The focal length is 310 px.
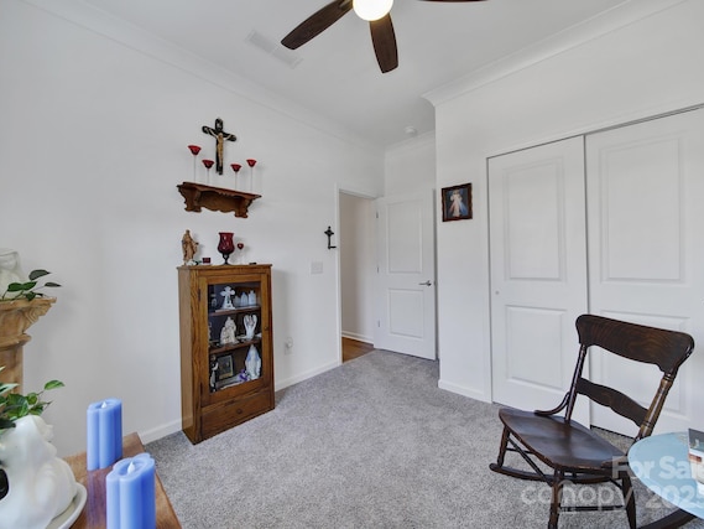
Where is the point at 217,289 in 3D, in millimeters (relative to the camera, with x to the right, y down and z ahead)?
(-1068, 196, 2379)

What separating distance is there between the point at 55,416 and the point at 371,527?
72.3 inches

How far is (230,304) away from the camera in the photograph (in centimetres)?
239

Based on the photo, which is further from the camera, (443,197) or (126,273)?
(443,197)

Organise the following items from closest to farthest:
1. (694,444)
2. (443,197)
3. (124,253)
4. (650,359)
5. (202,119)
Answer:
1. (694,444)
2. (650,359)
3. (124,253)
4. (202,119)
5. (443,197)

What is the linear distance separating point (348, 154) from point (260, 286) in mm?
2008

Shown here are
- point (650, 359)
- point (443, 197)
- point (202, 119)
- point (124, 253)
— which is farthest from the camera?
point (443, 197)

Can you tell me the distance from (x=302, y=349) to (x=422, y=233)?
1908mm

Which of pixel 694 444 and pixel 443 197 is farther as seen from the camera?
pixel 443 197

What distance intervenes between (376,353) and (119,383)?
2.71 meters

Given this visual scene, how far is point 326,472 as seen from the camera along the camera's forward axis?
173 cm

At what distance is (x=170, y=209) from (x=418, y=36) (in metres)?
2.13

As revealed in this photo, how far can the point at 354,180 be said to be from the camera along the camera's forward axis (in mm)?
3700

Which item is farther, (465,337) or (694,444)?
(465,337)

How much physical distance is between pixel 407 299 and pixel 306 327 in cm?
137

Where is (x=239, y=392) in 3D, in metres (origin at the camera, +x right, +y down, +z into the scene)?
(-0.84, 0.95, 2.26)

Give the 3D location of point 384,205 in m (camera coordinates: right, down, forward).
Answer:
(0.41, -0.77, 3.98)

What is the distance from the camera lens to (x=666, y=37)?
1.87m

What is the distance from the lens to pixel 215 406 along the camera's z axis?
2107 millimetres

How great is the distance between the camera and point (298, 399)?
2.63 metres

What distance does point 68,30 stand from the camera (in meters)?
1.75

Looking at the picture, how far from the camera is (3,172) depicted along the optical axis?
1.56 meters

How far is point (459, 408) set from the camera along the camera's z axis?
248cm
